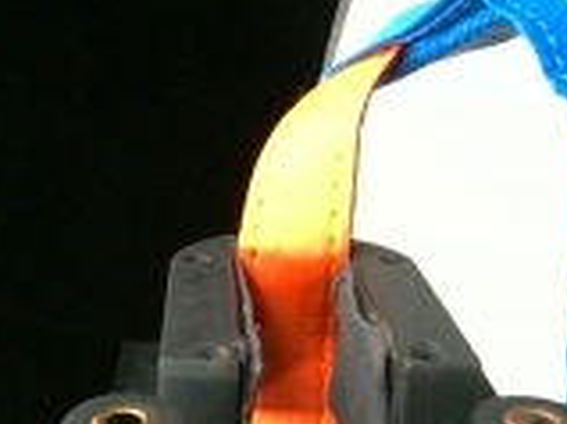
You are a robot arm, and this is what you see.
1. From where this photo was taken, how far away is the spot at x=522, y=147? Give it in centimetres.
Roughly 47.0 cm.
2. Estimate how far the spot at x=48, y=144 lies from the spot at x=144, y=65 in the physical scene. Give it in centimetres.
About 19.7 cm apart.
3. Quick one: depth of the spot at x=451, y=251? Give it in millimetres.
490 mm or so.
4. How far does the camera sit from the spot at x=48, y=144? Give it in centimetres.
113.4 cm.
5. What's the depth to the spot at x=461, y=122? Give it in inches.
Around 20.2 in.
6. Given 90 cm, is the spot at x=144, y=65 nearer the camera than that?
No.
